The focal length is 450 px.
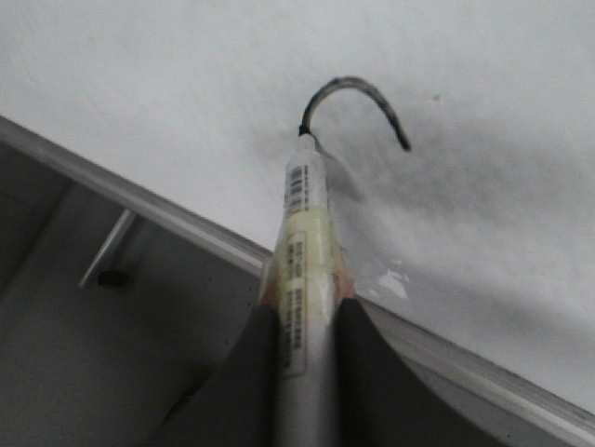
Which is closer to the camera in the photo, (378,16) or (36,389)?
(378,16)

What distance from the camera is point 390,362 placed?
0.084 meters

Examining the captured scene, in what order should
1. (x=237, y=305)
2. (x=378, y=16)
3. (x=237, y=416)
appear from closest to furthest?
(x=237, y=416) → (x=378, y=16) → (x=237, y=305)

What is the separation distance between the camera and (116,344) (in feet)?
3.836

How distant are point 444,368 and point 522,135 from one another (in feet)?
0.373

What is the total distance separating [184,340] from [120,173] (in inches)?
37.62

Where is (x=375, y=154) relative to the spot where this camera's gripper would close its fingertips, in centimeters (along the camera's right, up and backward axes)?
(2.7, 5.4, -5.1)

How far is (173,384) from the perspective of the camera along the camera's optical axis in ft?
3.636

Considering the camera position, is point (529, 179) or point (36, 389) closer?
point (529, 179)

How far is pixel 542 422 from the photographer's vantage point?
0.191m

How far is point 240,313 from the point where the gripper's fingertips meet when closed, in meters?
1.036

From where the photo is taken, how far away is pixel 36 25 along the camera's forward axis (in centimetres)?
22.1

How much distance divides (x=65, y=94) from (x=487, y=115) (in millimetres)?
210

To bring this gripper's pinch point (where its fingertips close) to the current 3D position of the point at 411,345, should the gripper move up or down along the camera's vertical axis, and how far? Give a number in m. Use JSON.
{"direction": "down", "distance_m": 0.028}

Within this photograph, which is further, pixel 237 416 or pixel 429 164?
pixel 429 164

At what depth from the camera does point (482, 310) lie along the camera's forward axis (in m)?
0.182

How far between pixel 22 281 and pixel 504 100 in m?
1.436

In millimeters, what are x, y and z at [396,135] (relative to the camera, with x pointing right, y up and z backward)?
(33, 27, -160)

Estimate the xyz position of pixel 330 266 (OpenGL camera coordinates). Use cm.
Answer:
(0.8, -1.4, -11.8)

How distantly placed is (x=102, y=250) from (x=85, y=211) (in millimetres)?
163

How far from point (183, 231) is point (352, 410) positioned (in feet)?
0.645

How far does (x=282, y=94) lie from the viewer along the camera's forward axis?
0.175 m

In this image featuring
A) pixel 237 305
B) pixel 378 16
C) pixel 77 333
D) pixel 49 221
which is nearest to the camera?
pixel 378 16

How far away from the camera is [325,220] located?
133 mm

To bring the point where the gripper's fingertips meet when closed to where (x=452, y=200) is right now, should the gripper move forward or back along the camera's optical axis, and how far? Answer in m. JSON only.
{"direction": "forward", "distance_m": 0.045}

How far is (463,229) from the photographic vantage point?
16.7 cm

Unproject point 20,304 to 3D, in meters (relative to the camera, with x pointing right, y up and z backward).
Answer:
(-0.771, -0.250, -1.262)
